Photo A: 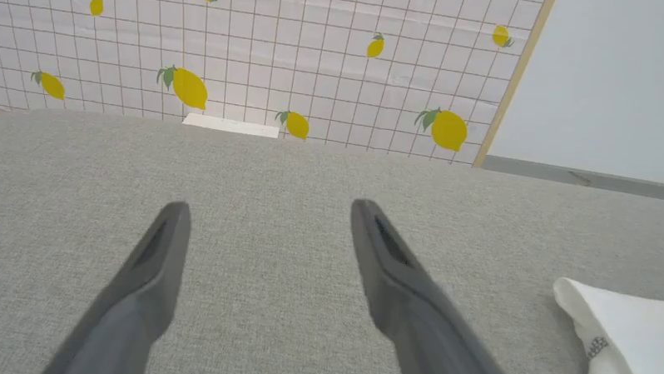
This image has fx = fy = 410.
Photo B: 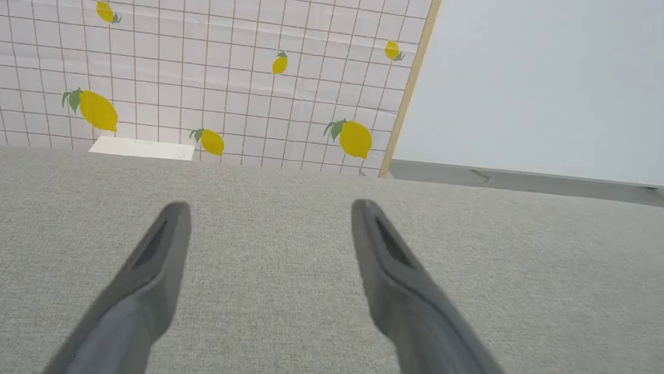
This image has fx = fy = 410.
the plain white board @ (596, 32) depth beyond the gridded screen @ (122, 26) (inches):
16
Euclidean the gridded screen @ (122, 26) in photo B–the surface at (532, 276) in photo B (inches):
32
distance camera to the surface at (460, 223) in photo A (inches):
14
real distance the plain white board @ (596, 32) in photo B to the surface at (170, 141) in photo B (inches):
44
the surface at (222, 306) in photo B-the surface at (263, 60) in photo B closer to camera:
surface at (222, 306) in photo B
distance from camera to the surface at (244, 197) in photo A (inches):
13
